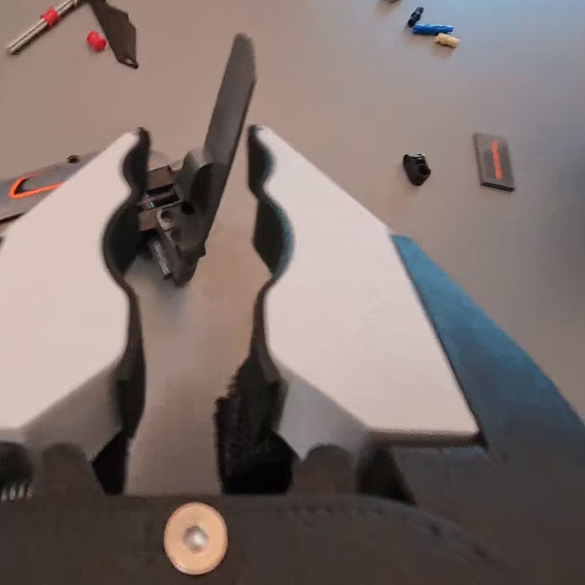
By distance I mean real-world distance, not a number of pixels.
The distance from the spot at pixel column 93, row 413 to the spot at pixel column 115, row 307 is 1.6 centimetres.
In this photo, of the spot at pixel column 218, row 478 and the spot at pixel column 93, row 413, the more distant one is the spot at pixel column 218, row 478.
Measured from the camera, the spot at pixel column 546, row 7 sits behind the spot at pixel column 30, row 532 by 28.9 centimetres.
Between the spot at pixel column 218, row 478 and the spot at pixel column 546, row 7, the distance is 35.1 centimetres.
The spot at pixel column 549, row 326 and the spot at pixel column 545, row 270 are 2.7 centimetres apart.
As far as I can tell, the spot at pixel column 115, row 307 is 7.7 centimetres from the camera.
Measured from the camera, the spot at pixel column 549, row 326 is 24.7 centimetres away.
